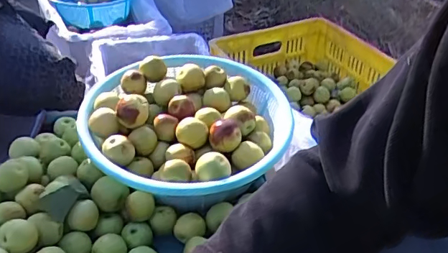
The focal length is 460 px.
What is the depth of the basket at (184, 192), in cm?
60.5
